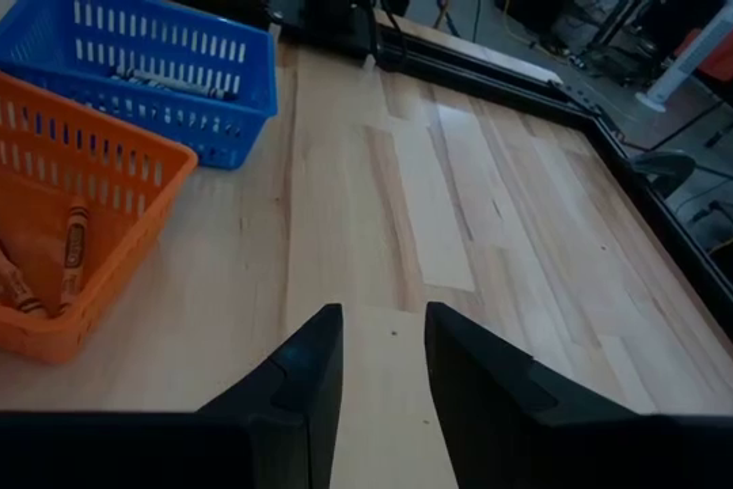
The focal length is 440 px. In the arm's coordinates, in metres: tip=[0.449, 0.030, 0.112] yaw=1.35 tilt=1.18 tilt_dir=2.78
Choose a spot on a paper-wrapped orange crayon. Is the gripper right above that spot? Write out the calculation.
Paper-wrapped orange crayon: at (26, 300)
Spot straight below the gripper: (272, 477)
Offset right in the image ≈ -0.120 m
Offset up in the image ≈ 0.054 m
Image right, in the arm's axes = (cos(yaw), sin(yaw)) = (cos(1.35), sin(1.35)) = (0.219, 0.976)
Image up, in the arm's axes = (-sin(yaw), cos(yaw)) = (-0.976, 0.219)
Move = offset right × image right + offset up × image up = -0.120 × (0.219, 0.976) + 0.054 × (-0.976, 0.219) = (-0.079, -0.105) m
Target = tip + move = (0.449, 0.030) + (-0.079, -0.105) = (0.370, -0.075) m
Length of the move = √((-0.079)² + (-0.105)²) = 0.131 m
Lined up (within 0.02 m)? 0.131 ≥ 0.02, so no
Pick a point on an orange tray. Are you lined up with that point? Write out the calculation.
Orange tray: at (7, 147)
Spot straight below the gripper: (272, 477)
Offset right in the image ≈ -0.163 m
Offset up in the image ≈ 0.132 m
Image right, in the arm's axes = (cos(yaw), sin(yaw)) = (cos(1.35), sin(1.35)) = (0.219, 0.976)
Image up, in the arm's axes = (-sin(yaw), cos(yaw)) = (-0.976, 0.219)
Move = offset right × image right + offset up × image up = -0.163 × (0.219, 0.976) + 0.132 × (-0.976, 0.219) = (-0.165, -0.130) m
Target = tip + move = (0.449, 0.030) + (-0.165, -0.130) = (0.284, -0.100) m
Length of the move = √((-0.165)² + (-0.130)²) = 0.210 m
Lined up (within 0.02 m)? 0.210 ≥ 0.02, so no
